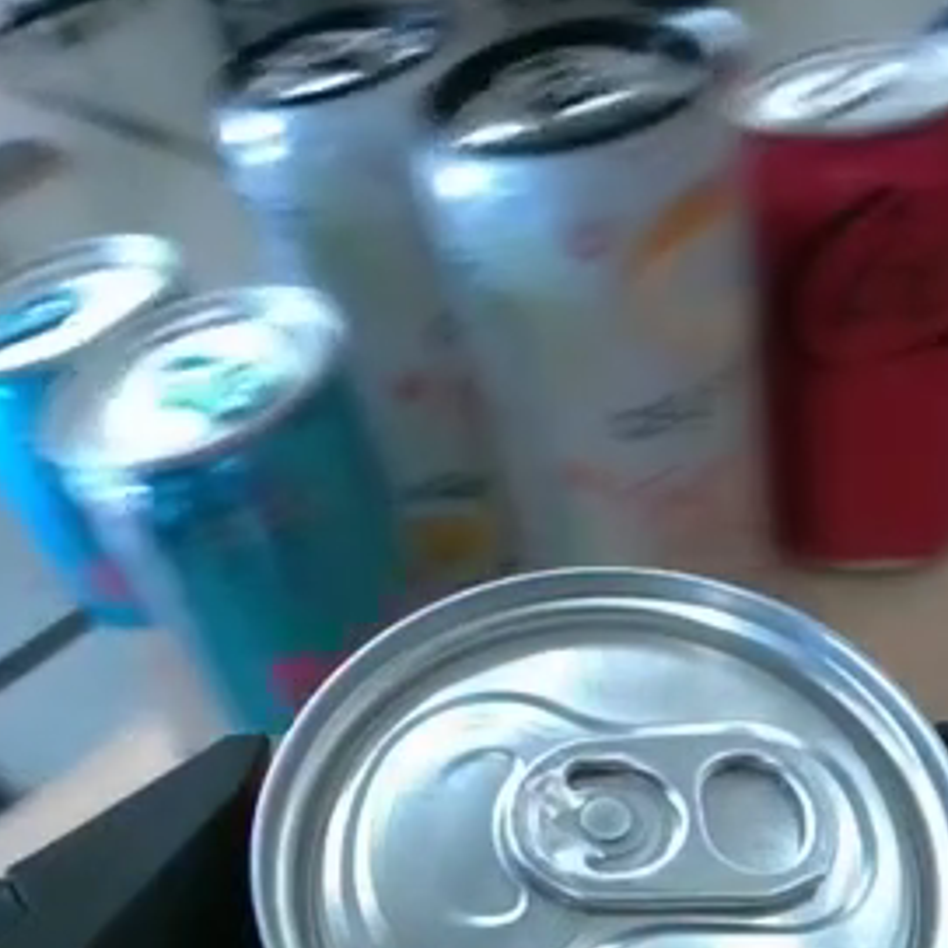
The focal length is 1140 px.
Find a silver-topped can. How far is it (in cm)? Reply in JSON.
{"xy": [578, 162], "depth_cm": 18.3}
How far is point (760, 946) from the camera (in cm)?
8.1
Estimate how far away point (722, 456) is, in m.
0.23
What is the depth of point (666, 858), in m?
0.09
